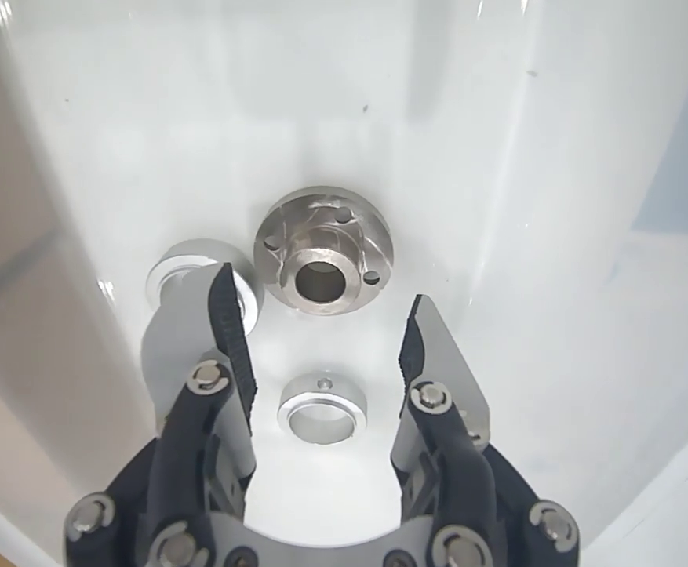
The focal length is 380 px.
### Distance of the round machined flanged hub @ (324, 249) relative to the glossy tray floor @ (536, 121)?
Approximately 0.083 meters

### Am I right that pixel (391, 26) is closer to the camera than pixel (88, 190), or not?
Yes

### Any idea how far pixel (56, 310) is from pixel (88, 190)?
Approximately 0.054 meters

### Distance, pixel (234, 336) to pixel (94, 129)?
Approximately 0.096 meters

### Depth estimate for the round machined flanged hub @ (324, 249), please.
Approximately 0.130 meters

### For this image, determine the depth of the glossy tray floor @ (536, 121).
Approximately 0.130 meters

### which one is more distant pixel (234, 336) or pixel (270, 504)
Pixel (270, 504)

